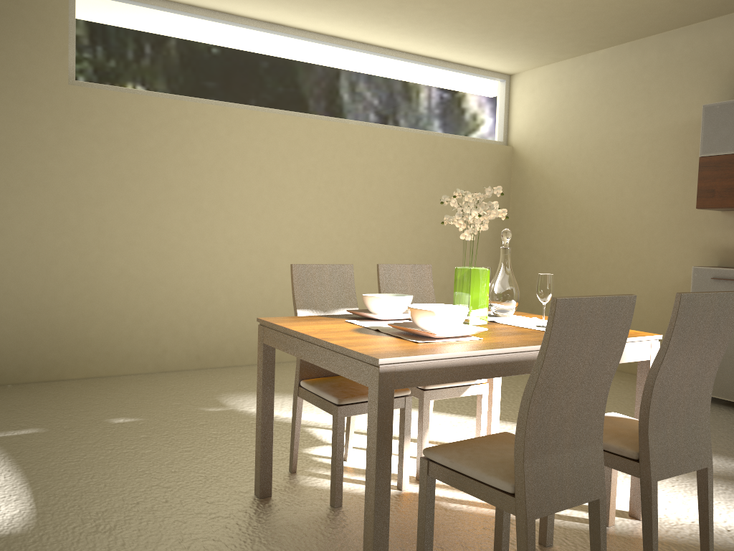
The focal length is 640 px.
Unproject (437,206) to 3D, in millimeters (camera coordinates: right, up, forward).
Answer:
(725, 710, 6524)

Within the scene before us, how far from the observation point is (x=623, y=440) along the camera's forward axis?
223cm

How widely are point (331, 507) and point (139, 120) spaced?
3532 mm

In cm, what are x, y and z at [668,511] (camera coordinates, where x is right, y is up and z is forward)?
(133, -104, 280)

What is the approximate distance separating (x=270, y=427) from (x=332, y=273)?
83cm

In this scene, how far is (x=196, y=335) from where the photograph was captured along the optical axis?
17.4 ft

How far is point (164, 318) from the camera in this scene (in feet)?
16.9

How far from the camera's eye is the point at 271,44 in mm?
5596

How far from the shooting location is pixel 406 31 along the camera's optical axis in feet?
18.6

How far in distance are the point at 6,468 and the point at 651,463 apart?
9.33ft

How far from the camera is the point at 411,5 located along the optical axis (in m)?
5.02

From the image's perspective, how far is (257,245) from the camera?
5538 mm

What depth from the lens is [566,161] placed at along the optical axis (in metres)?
6.37

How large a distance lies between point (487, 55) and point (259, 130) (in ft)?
8.10

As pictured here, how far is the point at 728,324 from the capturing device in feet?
7.11

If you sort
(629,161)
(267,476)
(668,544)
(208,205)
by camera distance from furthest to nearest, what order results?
(629,161), (208,205), (267,476), (668,544)

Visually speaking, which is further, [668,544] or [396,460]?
[396,460]

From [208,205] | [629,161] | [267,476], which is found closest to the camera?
[267,476]

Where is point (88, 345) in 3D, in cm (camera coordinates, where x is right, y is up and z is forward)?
(-214, -54, 488)

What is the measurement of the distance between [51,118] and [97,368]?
190 centimetres

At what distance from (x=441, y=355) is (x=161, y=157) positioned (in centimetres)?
374

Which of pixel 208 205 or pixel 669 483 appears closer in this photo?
pixel 669 483

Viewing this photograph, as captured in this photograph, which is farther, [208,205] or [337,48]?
[337,48]
